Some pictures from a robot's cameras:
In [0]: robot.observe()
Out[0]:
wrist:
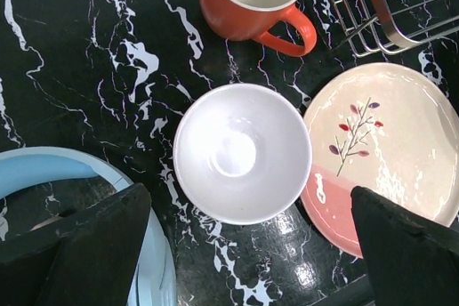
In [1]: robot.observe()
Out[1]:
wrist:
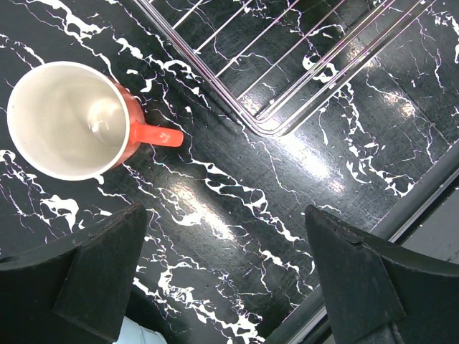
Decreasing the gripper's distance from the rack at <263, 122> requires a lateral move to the right.
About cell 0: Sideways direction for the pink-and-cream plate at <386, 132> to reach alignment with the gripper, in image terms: left.
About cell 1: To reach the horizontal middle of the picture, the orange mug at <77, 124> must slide right.
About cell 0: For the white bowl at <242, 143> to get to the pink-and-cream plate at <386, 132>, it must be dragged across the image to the right.
